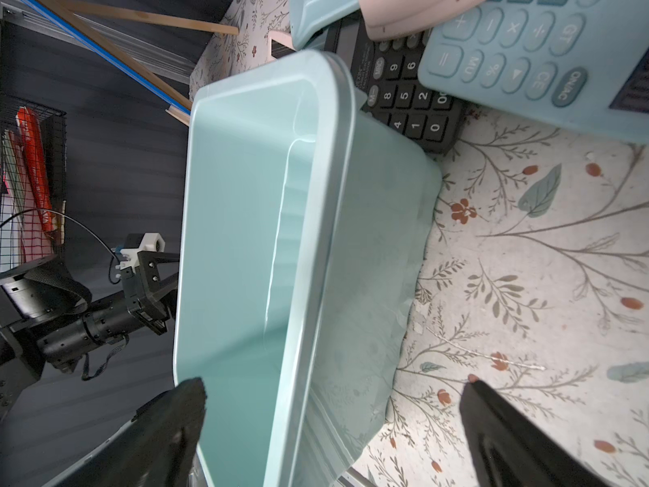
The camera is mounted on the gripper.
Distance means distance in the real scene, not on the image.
* **dist the point at (401,216) to the point at (220,221):** 19.8 cm
* **the point at (113,432) camera depth:** 68.2 cm
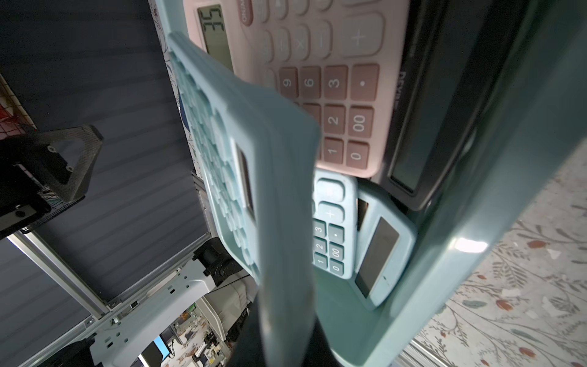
* **dist the point at (204,32) to the point at (525,300):** 36.8 cm
* **the point at (525,300) camera depth:** 20.1 cm
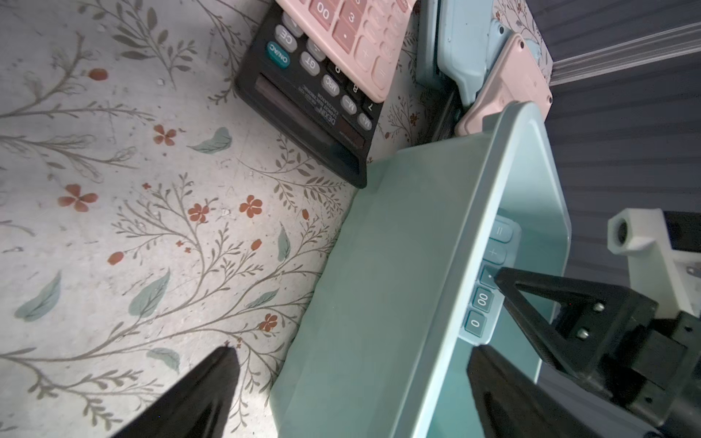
* **dist the point at (397,221) to the point at (263,406):** 19.6 cm
* **the point at (264,198) camera depth:** 19.9 cm
